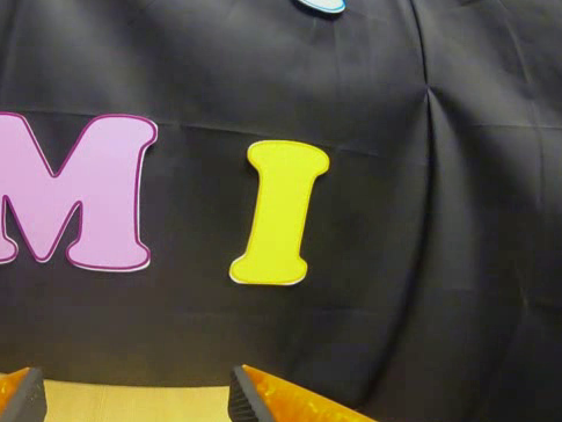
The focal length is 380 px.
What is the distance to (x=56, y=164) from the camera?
516 mm

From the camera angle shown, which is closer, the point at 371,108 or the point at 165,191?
the point at 165,191

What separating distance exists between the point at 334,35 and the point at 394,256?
1.862 feet

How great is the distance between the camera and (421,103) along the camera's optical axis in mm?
863

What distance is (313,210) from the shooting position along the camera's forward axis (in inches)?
29.08

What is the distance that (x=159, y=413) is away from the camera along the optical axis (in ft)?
1.94

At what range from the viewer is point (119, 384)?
63.8cm

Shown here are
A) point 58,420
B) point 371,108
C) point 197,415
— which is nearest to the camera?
point 58,420

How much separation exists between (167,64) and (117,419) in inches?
29.27

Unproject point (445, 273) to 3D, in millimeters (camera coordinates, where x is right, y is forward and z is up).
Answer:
(417, 833, -158)

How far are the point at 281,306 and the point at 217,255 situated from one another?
0.19m

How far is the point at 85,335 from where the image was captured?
576 mm

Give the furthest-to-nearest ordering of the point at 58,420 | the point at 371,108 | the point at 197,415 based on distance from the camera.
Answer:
1. the point at 371,108
2. the point at 197,415
3. the point at 58,420

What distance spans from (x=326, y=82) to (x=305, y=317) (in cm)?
54.4

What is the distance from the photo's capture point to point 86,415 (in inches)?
20.29

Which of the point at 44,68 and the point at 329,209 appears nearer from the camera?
the point at 44,68

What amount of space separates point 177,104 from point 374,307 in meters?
0.66

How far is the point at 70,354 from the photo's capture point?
0.57m

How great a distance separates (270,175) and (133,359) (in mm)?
477

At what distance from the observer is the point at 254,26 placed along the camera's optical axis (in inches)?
25.95

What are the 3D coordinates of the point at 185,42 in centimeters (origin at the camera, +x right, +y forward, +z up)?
(-14.7, 59.9, 35.0)

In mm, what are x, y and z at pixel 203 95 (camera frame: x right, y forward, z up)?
(-126, 620, 232)
